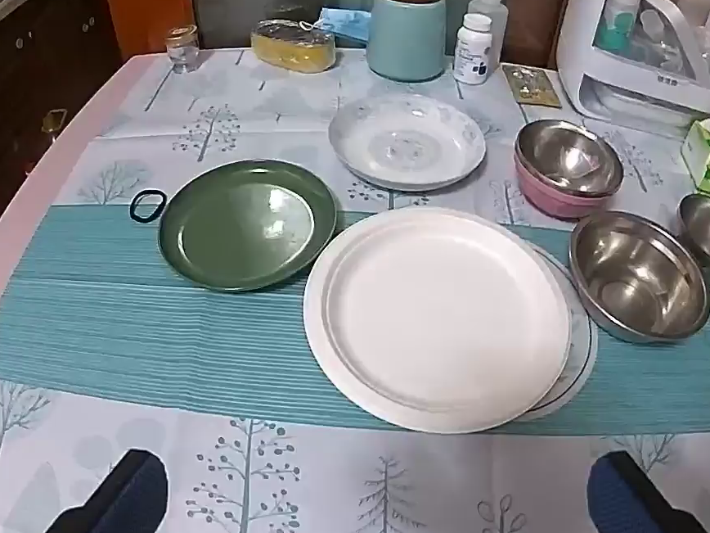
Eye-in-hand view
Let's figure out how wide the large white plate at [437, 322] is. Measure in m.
About 0.230 m across.

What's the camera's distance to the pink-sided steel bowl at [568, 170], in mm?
508 mm, roughly.

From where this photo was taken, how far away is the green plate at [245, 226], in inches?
Estimated at 18.5 in.

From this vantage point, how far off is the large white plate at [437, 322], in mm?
427 mm.

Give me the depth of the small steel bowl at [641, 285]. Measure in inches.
About 17.9 in from the camera.

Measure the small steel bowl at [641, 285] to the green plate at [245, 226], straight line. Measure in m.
That's roughly 0.397 m.

